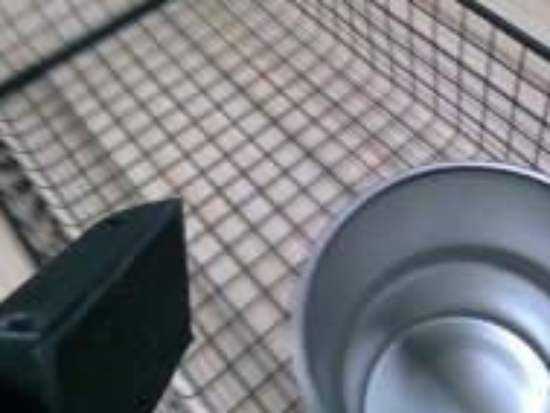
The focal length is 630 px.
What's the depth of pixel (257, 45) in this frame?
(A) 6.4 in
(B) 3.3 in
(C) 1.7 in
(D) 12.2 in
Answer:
D
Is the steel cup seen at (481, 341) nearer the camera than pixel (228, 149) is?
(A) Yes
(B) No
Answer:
A
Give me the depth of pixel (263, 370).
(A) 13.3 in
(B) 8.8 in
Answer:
B
